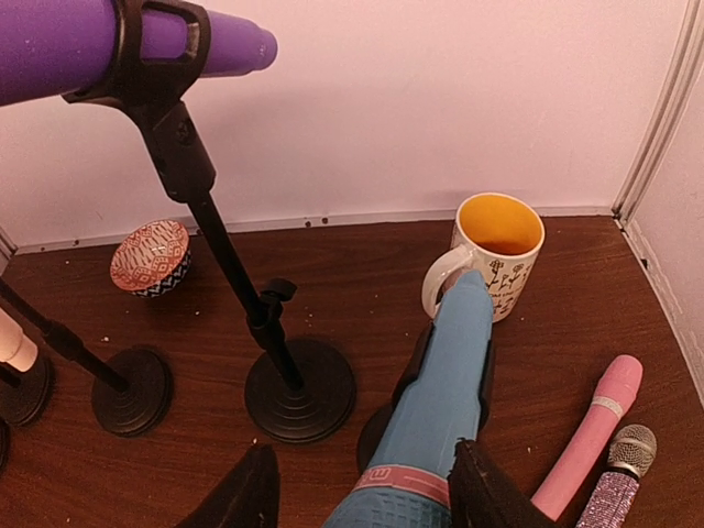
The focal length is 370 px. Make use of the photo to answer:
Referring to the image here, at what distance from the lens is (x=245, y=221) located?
54.0cm

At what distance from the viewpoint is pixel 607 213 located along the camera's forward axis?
0.524m

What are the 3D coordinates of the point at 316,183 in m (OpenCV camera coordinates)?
(-0.056, -0.106, 0.498)

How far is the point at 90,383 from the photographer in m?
0.364

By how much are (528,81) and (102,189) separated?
0.621 meters

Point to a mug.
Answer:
(498,246)

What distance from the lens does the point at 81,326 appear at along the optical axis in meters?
0.420

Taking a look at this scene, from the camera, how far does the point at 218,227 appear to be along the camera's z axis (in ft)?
0.574

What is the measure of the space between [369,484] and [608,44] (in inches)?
20.09

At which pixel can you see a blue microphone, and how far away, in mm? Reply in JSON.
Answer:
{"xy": [446, 374], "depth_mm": 140}

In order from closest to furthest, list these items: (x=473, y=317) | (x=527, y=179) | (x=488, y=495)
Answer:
(x=488, y=495) < (x=473, y=317) < (x=527, y=179)

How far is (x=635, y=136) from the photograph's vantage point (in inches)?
16.94

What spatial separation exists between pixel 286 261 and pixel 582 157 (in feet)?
1.467

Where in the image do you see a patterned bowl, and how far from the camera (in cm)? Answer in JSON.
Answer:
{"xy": [153, 255], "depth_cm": 47.0}

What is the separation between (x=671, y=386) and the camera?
0.316 metres

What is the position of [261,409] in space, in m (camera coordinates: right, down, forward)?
(-0.092, 0.142, 0.332)

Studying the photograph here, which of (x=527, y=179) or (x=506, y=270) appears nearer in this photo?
(x=506, y=270)

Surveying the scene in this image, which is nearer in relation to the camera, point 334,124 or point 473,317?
point 473,317

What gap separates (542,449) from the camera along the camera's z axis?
0.300 metres

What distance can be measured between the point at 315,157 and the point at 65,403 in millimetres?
457
